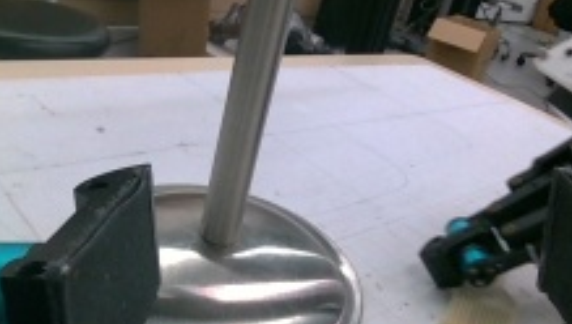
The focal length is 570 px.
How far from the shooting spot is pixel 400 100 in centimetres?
59.2

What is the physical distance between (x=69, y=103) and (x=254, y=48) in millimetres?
231

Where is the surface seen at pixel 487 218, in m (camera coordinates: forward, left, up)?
(0.300, -0.107, -0.030)

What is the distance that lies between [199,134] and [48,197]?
5.22 inches

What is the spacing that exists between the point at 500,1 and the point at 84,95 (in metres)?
4.014

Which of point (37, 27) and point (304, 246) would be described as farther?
point (37, 27)

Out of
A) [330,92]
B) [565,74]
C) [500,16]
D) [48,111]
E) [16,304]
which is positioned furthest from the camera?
[500,16]

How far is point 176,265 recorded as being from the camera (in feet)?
0.813

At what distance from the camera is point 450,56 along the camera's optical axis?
3.066m

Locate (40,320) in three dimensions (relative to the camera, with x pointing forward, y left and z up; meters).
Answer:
(0.068, 0.030, -0.019)

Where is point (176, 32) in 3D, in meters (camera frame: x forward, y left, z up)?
(2.390, 0.458, 0.539)

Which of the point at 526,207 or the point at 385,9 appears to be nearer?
the point at 526,207

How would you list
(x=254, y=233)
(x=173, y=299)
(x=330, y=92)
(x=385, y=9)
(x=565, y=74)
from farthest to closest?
1. (x=385, y=9)
2. (x=330, y=92)
3. (x=254, y=233)
4. (x=565, y=74)
5. (x=173, y=299)

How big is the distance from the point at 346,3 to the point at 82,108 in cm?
304.8

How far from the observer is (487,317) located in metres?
0.289

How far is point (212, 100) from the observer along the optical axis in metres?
0.473

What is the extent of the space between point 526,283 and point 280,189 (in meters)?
0.157

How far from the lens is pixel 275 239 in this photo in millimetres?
290

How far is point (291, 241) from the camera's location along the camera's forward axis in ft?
0.966

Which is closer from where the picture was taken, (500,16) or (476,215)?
(476,215)

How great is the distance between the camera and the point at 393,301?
284 millimetres

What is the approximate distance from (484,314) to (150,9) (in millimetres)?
2238

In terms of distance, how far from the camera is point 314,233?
0.317 metres
